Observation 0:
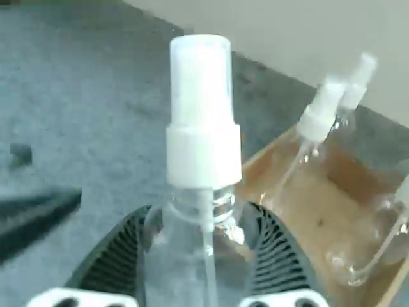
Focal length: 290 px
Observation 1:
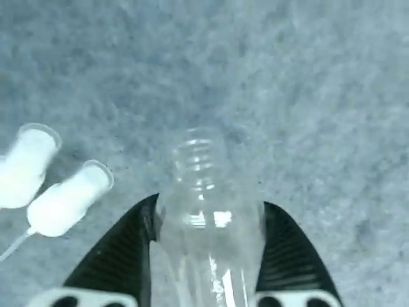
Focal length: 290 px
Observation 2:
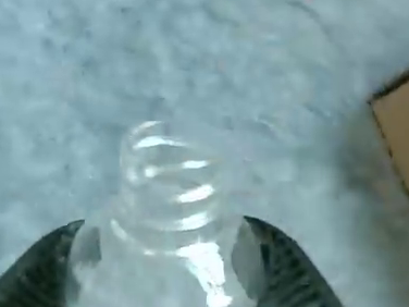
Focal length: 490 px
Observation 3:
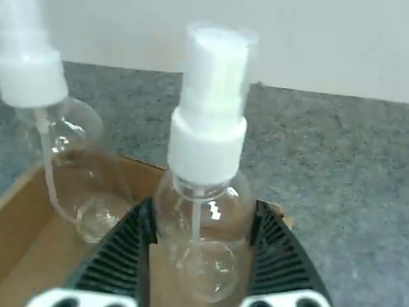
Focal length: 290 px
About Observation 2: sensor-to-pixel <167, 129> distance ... 20 cm
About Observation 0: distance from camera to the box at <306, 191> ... 31 cm
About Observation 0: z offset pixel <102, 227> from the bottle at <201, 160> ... 18 cm
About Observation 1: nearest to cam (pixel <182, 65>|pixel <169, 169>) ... pixel <182, 65>
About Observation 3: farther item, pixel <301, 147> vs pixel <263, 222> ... pixel <301, 147>
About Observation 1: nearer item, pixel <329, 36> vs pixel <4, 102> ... pixel <329, 36>
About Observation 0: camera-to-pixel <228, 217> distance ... 10 cm
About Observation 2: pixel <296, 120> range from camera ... 21 cm
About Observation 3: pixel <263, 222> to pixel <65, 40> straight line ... 28 cm
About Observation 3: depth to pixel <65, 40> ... 29 cm
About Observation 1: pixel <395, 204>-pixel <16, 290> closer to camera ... pixel <395, 204>
